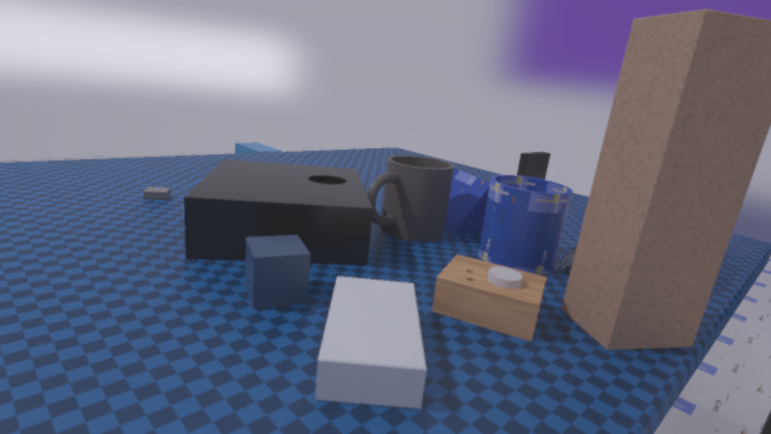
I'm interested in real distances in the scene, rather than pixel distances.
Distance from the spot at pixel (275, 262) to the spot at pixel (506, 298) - 156 mm
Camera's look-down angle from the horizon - 17°
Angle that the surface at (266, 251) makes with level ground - 1°
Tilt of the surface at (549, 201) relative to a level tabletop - 89°
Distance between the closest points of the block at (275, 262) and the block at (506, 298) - 89 mm
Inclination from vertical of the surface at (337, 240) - 0°
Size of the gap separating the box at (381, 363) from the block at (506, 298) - 18 mm
